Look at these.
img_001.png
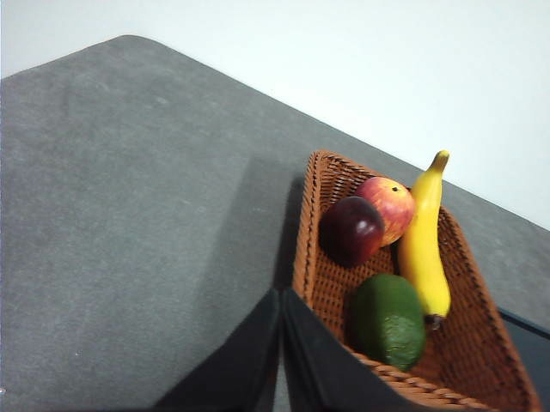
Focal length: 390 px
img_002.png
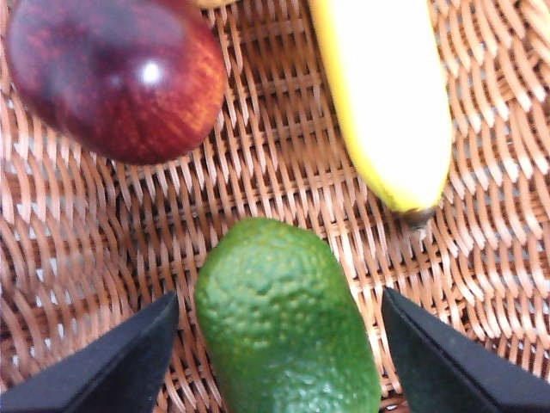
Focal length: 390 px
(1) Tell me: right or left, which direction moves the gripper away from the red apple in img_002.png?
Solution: right
